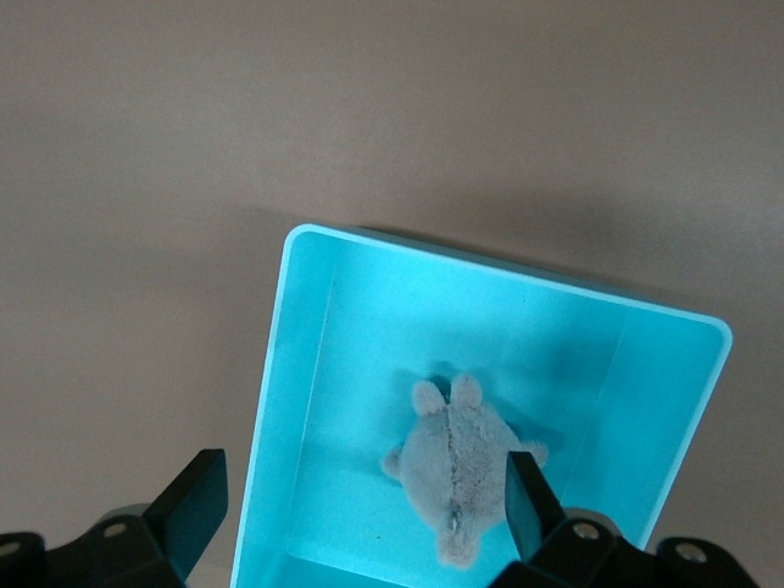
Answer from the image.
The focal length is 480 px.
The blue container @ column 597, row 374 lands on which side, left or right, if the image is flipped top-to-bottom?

Right

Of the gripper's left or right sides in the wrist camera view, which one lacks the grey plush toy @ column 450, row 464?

Left

